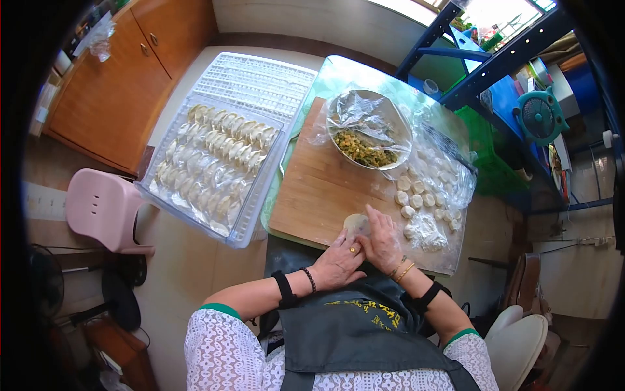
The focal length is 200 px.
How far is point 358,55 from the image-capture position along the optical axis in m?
1.116

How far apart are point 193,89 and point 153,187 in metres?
0.378

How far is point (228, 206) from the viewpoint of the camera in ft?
1.626

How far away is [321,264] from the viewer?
1.256ft

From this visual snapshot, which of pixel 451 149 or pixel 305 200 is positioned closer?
pixel 305 200

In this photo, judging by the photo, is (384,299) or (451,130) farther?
(451,130)

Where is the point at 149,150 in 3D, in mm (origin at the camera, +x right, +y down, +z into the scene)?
(-998, -311, 783)

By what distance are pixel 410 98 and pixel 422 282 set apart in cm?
56.3

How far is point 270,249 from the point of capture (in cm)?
47.1

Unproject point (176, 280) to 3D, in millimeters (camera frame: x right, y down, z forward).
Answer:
(-784, 403, 788)

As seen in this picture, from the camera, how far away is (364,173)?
0.468 m

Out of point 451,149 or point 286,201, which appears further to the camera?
point 451,149

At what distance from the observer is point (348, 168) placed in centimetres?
46.3

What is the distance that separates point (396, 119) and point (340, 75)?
0.250m

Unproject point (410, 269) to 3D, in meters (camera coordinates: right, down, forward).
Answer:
(0.168, 0.125, 0.344)

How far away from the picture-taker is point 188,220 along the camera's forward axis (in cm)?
43.0

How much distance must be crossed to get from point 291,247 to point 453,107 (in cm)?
74.1

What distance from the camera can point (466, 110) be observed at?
82.5cm

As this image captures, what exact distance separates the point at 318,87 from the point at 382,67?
92.7 centimetres

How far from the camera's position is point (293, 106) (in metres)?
0.590

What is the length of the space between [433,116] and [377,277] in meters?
0.554
